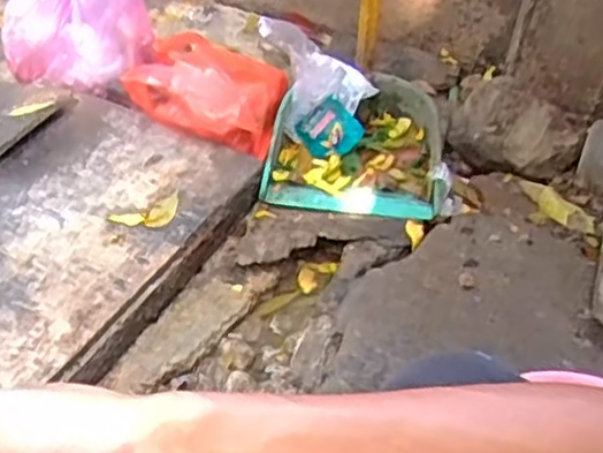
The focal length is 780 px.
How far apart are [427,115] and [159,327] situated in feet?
1.938

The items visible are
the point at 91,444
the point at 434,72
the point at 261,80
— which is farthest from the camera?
the point at 434,72

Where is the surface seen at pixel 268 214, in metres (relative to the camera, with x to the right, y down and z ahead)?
(-0.052, -0.018, 1.218)

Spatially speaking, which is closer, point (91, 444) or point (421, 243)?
point (91, 444)

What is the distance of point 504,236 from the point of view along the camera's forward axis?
1.183m

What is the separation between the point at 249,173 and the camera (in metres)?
1.213

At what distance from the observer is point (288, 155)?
1281mm

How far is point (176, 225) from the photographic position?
3.619 ft

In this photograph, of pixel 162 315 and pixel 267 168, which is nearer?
pixel 162 315

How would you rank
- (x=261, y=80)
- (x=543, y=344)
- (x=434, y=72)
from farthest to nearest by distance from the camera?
1. (x=434, y=72)
2. (x=261, y=80)
3. (x=543, y=344)

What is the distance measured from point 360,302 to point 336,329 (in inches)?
2.21

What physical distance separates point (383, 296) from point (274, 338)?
6.64 inches

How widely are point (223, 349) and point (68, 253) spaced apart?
0.247 meters

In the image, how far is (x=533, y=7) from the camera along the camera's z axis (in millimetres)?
1389

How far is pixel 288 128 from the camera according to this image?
1.280 meters

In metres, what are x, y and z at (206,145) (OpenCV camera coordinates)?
(-0.153, -0.130, 1.247)

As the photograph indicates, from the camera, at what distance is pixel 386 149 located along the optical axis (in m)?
1.283

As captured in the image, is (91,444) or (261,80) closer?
(91,444)

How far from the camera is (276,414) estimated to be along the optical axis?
1.125 ft

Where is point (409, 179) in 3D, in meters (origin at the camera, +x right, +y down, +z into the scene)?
(0.173, -0.076, 1.255)

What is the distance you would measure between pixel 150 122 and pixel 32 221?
291 mm

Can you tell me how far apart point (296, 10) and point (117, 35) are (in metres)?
0.473

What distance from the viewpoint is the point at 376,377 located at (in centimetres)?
97.0
